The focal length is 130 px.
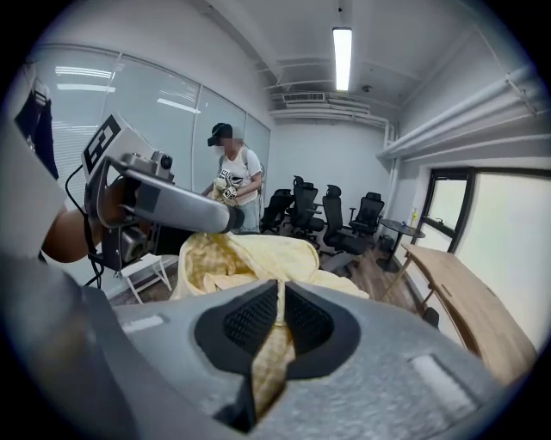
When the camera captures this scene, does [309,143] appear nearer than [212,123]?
No

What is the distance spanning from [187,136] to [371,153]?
390.8 centimetres

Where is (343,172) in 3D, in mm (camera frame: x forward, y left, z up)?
(3108, -1717, 1186)

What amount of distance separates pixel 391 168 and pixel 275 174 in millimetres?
3135

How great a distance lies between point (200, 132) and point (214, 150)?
1.263 ft

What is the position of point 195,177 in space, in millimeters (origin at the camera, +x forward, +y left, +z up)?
(1732, 1225, 603)

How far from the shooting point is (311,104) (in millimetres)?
2469

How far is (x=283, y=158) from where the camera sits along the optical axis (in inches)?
139.90

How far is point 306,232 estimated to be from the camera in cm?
270.0

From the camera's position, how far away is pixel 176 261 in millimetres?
1616

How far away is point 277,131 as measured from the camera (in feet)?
11.264

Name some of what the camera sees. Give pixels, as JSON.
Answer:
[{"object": "yellow clothing", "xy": [250, 253]}]

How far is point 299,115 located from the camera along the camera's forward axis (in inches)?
112.83

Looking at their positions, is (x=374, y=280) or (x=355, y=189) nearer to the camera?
(x=374, y=280)

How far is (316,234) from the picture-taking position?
9.753 feet

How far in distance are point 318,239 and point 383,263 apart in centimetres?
138.7

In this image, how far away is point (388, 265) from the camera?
6.222 ft

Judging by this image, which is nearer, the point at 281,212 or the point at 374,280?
the point at 374,280
